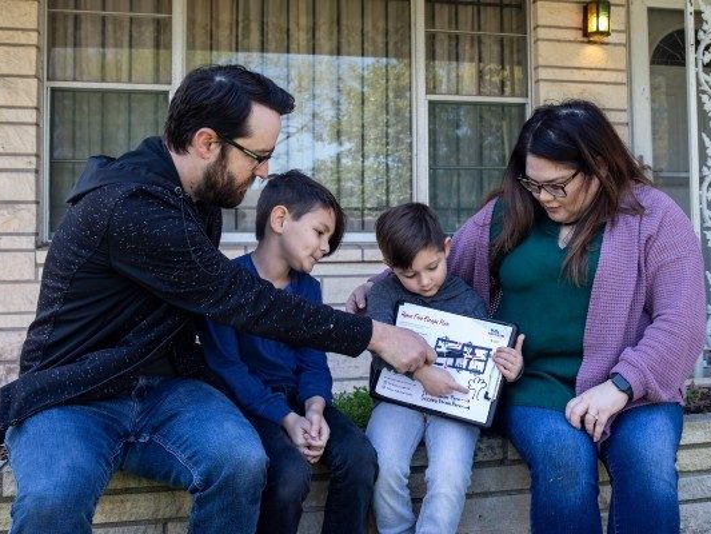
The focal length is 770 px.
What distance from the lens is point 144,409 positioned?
2.29 meters

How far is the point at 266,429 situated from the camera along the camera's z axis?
2.39 m

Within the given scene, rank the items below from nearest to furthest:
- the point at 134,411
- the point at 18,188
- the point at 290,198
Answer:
the point at 134,411 < the point at 290,198 < the point at 18,188

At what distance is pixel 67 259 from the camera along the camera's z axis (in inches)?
85.1

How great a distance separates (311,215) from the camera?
266 centimetres

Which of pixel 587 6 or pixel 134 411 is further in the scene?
pixel 587 6

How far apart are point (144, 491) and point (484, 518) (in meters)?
1.17

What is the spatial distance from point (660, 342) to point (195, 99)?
159 cm

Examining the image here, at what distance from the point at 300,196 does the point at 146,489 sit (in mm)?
1081

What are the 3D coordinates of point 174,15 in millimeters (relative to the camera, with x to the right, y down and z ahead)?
(-1232, -1708, 5281)

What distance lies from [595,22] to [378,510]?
13.6 ft

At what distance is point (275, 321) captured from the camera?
2190 mm

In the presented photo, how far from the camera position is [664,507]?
2.18 meters

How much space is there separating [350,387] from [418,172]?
1618 millimetres

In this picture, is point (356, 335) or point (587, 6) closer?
point (356, 335)

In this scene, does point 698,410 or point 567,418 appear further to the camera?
point 698,410

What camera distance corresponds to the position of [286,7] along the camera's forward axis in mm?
5463

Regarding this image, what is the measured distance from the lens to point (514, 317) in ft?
8.75

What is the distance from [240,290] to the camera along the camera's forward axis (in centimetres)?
217

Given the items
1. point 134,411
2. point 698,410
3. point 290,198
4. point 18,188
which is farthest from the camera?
point 18,188

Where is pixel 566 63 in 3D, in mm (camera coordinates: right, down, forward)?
(1501, -1449, 5485)

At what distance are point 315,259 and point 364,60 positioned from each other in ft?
10.8

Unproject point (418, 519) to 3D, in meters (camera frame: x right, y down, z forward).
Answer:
(0.19, 0.78, 2.38)
